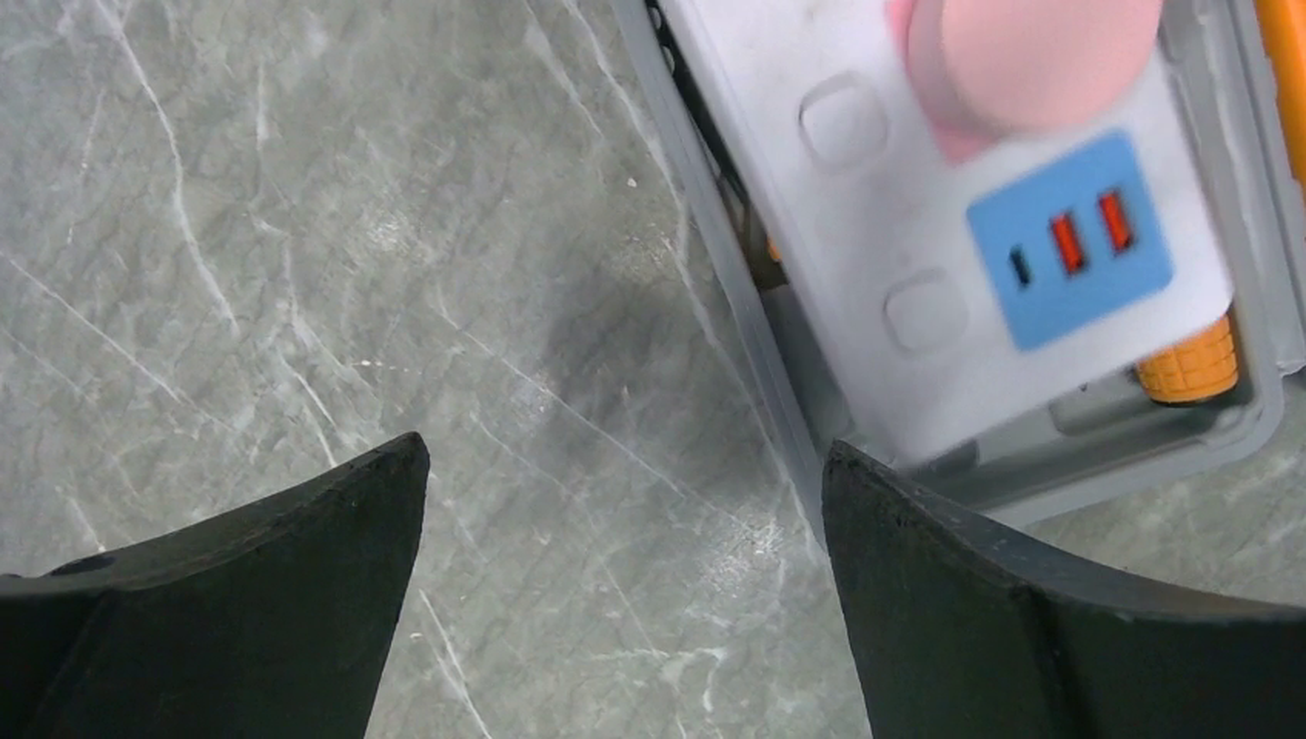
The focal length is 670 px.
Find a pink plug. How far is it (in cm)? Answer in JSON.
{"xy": [1021, 65], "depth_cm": 10.8}
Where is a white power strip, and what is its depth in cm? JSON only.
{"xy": [1004, 262], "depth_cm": 13.1}
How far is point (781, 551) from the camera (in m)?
0.210
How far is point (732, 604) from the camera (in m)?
0.215
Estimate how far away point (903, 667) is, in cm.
10.0
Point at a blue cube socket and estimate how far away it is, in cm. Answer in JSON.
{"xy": [1068, 224], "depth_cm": 12.9}
